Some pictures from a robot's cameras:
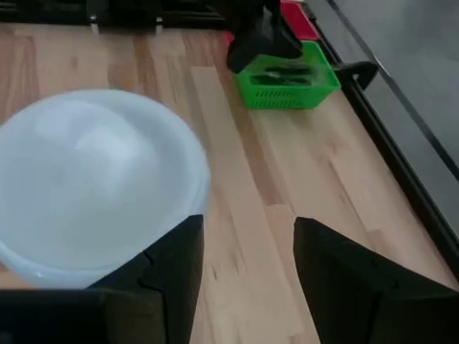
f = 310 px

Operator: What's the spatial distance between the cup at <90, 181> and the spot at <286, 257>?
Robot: 282 mm
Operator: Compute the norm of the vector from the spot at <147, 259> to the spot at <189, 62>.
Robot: 499 mm
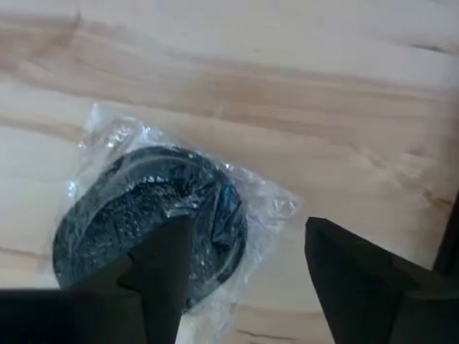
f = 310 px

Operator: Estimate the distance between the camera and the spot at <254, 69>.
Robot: 129 mm
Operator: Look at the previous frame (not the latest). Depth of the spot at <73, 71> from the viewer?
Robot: 455 mm
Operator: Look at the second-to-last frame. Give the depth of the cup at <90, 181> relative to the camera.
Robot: 140 mm
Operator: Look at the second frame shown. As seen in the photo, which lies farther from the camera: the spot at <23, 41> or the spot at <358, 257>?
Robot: The spot at <23, 41>
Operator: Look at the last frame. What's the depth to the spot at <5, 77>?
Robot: 130 mm
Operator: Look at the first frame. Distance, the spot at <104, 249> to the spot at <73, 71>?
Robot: 417 mm
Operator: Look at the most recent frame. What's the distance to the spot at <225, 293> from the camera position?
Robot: 149 mm
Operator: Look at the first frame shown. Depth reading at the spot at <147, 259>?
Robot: 70 mm
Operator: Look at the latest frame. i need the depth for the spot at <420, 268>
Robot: 69 mm
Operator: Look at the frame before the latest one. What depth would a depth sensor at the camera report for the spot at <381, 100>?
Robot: 2094 mm
